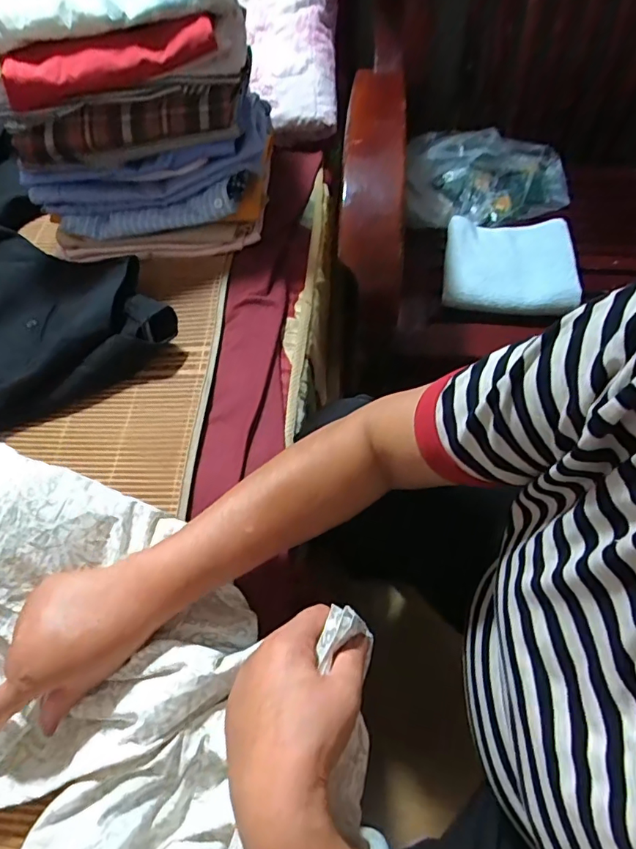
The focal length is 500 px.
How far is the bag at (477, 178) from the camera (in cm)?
84.8
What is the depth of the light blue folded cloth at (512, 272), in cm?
72.6
